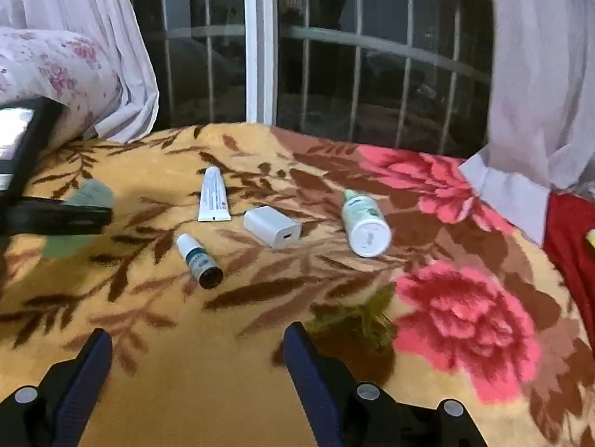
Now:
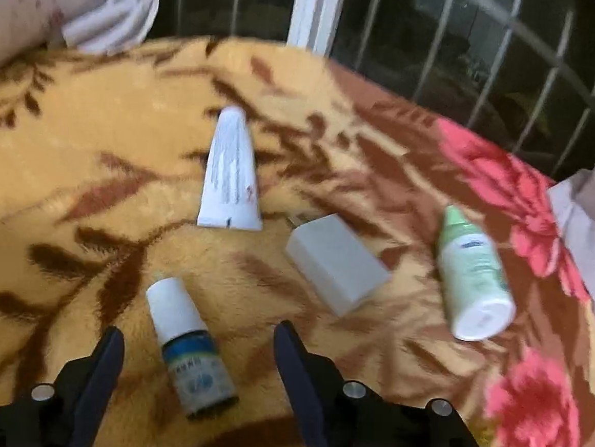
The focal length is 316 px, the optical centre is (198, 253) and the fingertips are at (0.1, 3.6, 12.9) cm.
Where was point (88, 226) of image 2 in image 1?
[142, 226]
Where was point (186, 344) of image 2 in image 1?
[195, 251]
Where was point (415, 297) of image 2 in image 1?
[327, 240]
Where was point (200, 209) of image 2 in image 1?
[199, 215]
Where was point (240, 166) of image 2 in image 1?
[218, 193]
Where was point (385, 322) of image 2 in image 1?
[304, 249]
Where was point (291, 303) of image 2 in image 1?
[247, 244]
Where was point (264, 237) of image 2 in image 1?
[233, 222]
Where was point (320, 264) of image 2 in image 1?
[259, 224]
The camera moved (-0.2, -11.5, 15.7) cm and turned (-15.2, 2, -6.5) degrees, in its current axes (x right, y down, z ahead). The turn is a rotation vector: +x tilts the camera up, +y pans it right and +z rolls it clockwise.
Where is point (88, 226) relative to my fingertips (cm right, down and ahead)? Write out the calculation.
Match in image 1: (142, 226)
Lens distortion: small
Corrected for the turn = (142, 226) rotated by (15.2, -2, 6.5) degrees = (135, 130)
Shift in y = 130 - 226 = -96 px
Pixels from centre = 130 - 253 = -123 px
Depth = (focal length · move down - pixels from centre · move ahead) / shift = (316 · (-11.5) - (-123) · 15.7) / (-96) = (-3634 - (-1931.1)) / (-96) = -1702.9 / (-96) = 17.7 cm
Right of the camera ≈ -6.4 cm
Down from the camera ≈ -1.6 cm
Offset = (right, down, depth) - fingertips = (-6.4, -1.6, 17.7) - (0.1, 3.6, 12.9) = (-6.5, -5.2, 4.8) cm
Would the fingertips close on that exact spot? no
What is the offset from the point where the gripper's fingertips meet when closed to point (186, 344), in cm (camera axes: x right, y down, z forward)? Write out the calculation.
Match in image 1: (195, 251)
Lens distortion: small
Corrected for the turn = (195, 251) rotated by (15.2, -2, 6.5) degrees = (189, 164)
Shift in y = 164 - 344 = -180 px
Pixels from centre = 164 - 253 = -89 px
Depth = (focal length · move down - pixels from centre · move ahead) / shift = (316 · (-11.5) - (-89) · 15.7) / (-180) = (-3634 - (-1397.3)) / (-180) = -2236.7 / (-180) = 12.4 cm
Right of the camera = (x - centre x) · depth / focal length = (186 - 198) · 12.4 / 316 = -0.5 cm
Down from the camera = (y - centre y) · depth / focal length = (344 - 253) · 12.4 / 316 = 3.6 cm
Offset = (right, down, depth) - fingertips = (-0.5, 3.6, 12.4) - (0.1, 3.6, 12.9) = (-0.6, 0.0, -0.5) cm
Would the fingertips close on that exact spot? yes
